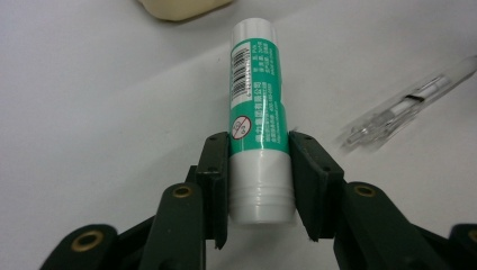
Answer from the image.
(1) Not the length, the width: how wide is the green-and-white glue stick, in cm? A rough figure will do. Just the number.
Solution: 2
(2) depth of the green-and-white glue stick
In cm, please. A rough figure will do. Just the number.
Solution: 9
